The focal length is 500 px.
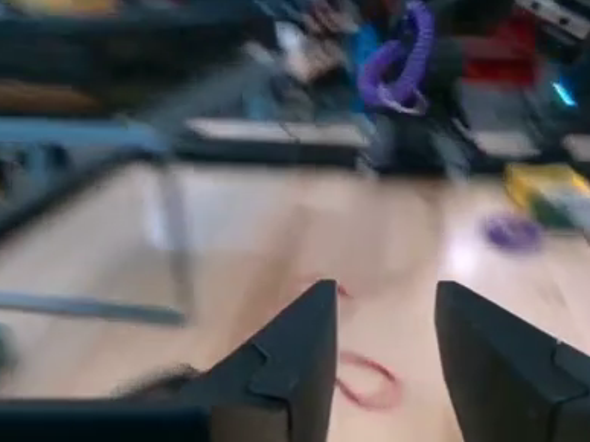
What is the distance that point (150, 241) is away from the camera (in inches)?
18.14

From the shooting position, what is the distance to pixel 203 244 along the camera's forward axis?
45.1 cm

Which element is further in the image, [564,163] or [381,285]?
[564,163]

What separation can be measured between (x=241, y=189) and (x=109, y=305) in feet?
0.765

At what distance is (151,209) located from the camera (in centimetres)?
52.5

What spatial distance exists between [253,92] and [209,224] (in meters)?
0.134

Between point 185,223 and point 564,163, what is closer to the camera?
point 185,223

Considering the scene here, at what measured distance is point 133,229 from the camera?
0.485 m

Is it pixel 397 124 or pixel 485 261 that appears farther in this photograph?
pixel 397 124

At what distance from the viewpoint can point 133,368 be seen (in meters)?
0.310

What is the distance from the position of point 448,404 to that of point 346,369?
2.50 inches

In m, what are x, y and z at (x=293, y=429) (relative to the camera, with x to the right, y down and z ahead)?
(0.000, 0.026, 0.062)

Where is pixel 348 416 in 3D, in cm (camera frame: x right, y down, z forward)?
(2.9, 10.6, 26.6)

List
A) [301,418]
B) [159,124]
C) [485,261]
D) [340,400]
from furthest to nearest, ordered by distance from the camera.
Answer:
[485,261]
[159,124]
[340,400]
[301,418]

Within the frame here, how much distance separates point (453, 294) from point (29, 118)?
28.8 cm

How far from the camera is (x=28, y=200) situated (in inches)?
19.88

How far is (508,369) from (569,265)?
385 mm

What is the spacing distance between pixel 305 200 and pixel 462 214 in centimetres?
16.5

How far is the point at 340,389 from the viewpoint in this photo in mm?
284

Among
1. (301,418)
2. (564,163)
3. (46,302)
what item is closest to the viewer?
(301,418)

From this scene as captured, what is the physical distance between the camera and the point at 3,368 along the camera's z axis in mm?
311

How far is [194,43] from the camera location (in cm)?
38.8

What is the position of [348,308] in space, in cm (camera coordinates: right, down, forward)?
(3.9, 6.3, 35.5)
